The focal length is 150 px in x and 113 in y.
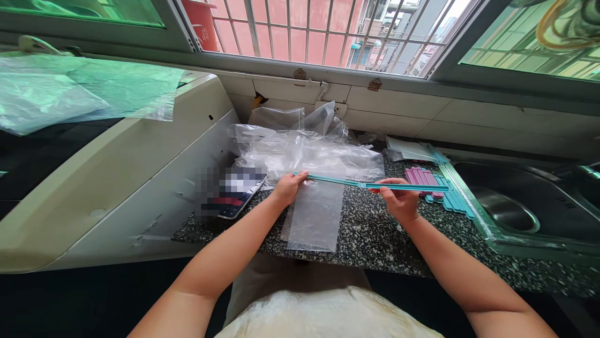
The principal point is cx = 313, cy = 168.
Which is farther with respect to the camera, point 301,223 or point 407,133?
point 407,133

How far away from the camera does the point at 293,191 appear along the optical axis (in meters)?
0.306

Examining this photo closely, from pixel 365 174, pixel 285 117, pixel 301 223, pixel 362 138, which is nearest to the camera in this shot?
pixel 301 223

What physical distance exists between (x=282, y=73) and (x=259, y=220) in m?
0.571

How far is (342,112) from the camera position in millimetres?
562

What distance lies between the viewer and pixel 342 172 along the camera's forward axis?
0.351 meters

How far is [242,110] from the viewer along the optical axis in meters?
0.592

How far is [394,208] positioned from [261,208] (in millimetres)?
248

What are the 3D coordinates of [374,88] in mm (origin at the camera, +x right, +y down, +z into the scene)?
(195, -343, 475)

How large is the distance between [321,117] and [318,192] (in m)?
0.397

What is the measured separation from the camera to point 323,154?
1.380ft

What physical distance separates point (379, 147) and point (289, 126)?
0.355 metres

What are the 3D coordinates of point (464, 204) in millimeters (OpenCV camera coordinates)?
(406, 127, 397)

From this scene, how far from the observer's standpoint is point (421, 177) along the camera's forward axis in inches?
17.29

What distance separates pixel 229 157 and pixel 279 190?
349 millimetres

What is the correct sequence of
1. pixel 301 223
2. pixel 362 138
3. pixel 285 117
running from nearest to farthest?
pixel 301 223, pixel 285 117, pixel 362 138

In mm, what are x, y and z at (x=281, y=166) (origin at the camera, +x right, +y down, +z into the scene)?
(-91, -8, 416)

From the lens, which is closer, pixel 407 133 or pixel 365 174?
pixel 365 174

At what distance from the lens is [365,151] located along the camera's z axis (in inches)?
16.96

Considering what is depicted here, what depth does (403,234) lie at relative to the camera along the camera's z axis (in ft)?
1.085

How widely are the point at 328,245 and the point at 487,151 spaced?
91.8 centimetres

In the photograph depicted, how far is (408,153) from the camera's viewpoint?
50.9cm
